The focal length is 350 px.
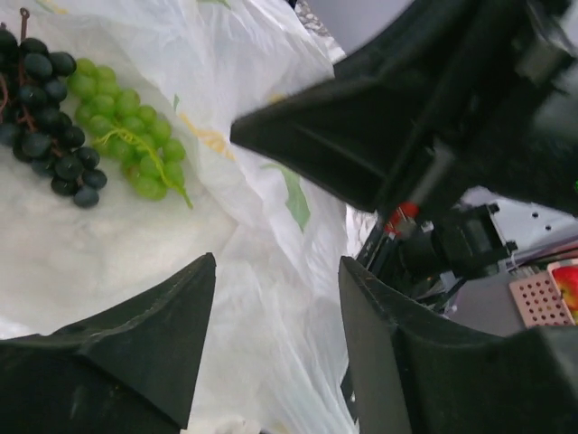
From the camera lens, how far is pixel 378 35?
140 mm

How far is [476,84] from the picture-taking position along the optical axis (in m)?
0.11

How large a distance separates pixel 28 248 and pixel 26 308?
1.70 inches

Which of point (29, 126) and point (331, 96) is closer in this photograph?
point (331, 96)

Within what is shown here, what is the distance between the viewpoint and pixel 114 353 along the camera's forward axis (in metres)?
0.07

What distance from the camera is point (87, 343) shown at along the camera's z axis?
0.06 meters

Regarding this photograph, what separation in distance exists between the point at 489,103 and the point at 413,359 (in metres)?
0.09

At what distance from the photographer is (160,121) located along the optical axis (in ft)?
1.05

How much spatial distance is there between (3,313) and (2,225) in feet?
0.20

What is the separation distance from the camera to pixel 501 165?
12.4cm

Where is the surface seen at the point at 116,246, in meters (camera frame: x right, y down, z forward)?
(-0.143, 0.021, 0.289)

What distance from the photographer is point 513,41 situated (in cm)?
10.0

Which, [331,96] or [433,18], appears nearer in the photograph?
[433,18]

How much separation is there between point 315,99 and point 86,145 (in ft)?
0.79

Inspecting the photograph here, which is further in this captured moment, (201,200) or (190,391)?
(201,200)

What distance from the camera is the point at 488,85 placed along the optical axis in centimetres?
11.1

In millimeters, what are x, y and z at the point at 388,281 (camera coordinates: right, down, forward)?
(131, 81, 476)

